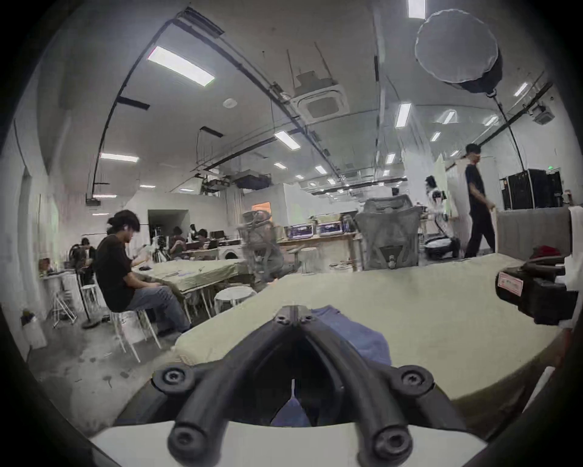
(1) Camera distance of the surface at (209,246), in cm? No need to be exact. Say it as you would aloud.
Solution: Three hundred seven centimetres
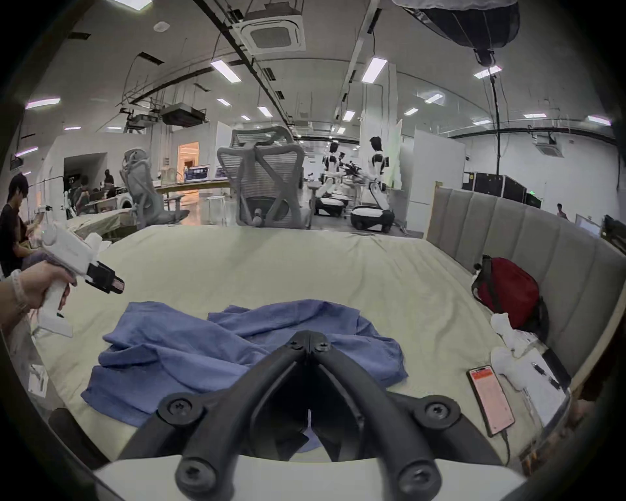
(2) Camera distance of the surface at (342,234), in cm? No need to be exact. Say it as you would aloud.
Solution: One hundred three centimetres
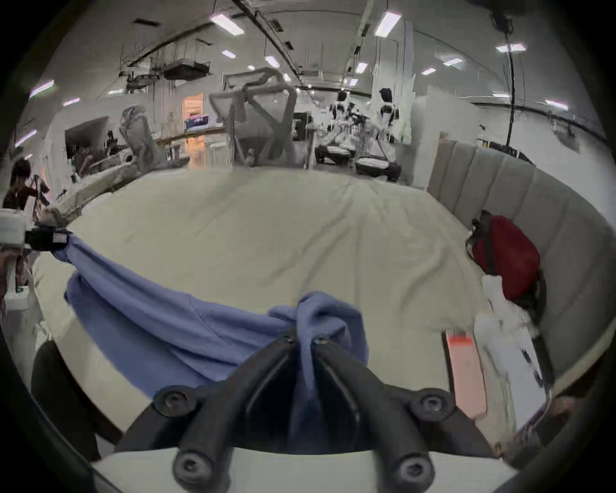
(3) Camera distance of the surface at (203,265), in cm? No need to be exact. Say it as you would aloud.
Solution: Thirty-three centimetres
